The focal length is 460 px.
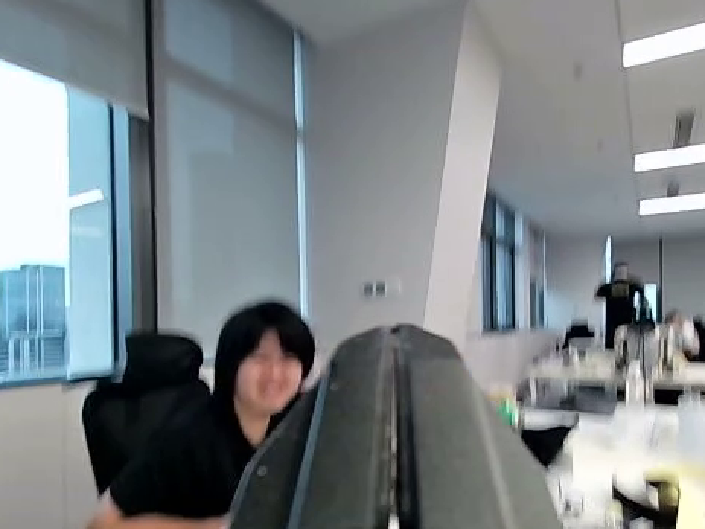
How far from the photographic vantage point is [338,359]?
7.8 cm

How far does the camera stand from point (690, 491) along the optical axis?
31.80 inches

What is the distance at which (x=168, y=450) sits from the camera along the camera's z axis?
0.971 m

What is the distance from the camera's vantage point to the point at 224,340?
1018mm

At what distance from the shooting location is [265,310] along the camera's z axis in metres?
1.035

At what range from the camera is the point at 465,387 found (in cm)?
6.8
